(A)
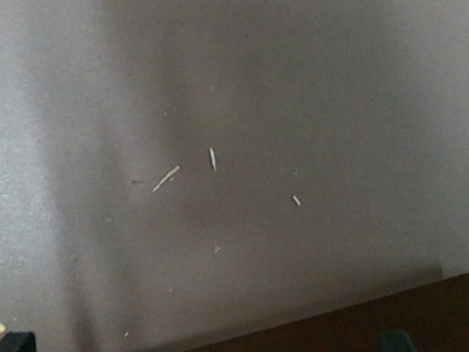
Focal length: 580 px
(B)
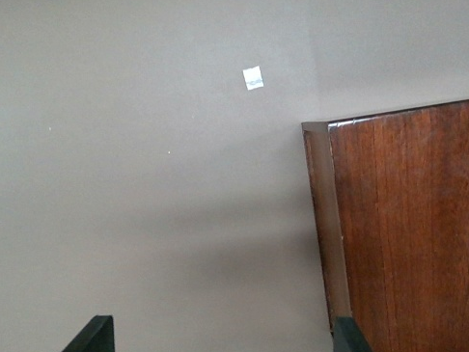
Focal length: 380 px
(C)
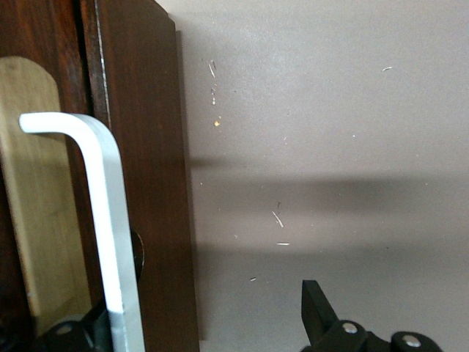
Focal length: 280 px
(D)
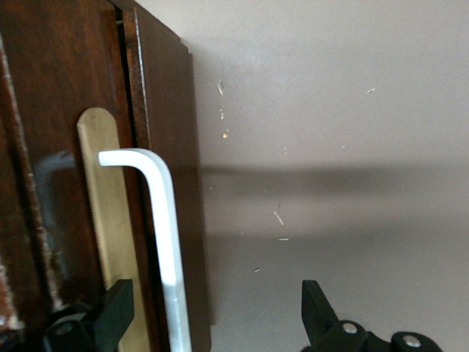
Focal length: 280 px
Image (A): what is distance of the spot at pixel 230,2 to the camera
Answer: 26.0 centimetres
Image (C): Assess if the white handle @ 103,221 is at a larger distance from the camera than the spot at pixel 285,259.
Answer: No
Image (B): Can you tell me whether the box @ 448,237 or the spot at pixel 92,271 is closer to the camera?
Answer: The box @ 448,237
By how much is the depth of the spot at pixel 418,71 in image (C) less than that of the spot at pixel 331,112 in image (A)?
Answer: 7.2 centimetres
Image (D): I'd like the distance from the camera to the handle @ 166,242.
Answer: 13.6 centimetres
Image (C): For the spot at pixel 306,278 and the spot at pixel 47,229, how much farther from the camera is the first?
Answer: 13.7 centimetres
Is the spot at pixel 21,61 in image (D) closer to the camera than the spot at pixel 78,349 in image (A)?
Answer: Yes
